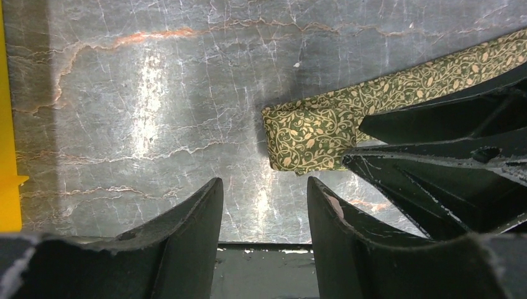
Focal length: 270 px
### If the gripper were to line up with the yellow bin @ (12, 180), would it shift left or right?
Left.

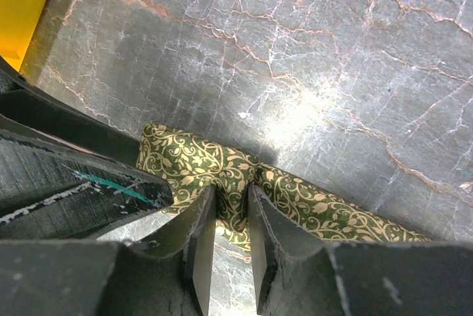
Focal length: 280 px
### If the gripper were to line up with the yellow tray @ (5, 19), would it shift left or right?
Left.

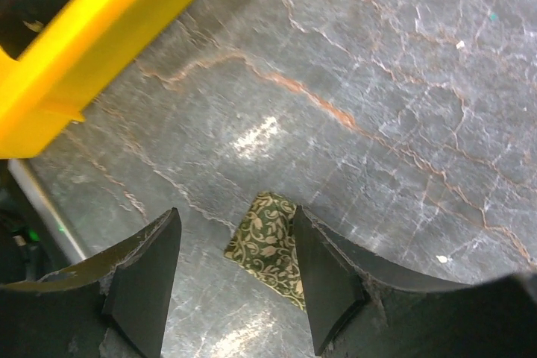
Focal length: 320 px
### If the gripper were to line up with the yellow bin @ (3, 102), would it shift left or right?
Left.

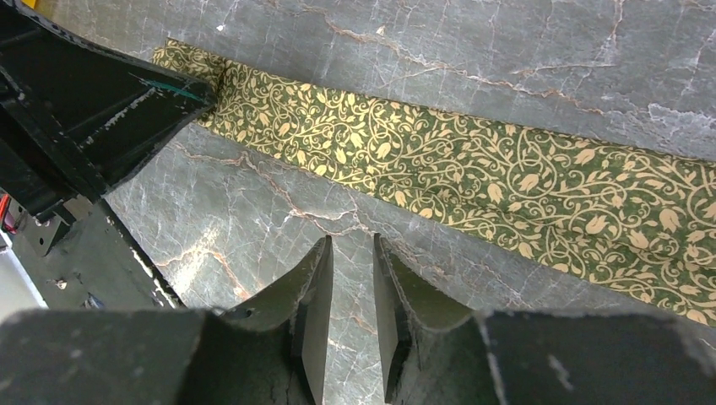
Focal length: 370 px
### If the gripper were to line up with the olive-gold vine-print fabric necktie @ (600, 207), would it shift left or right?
Right.

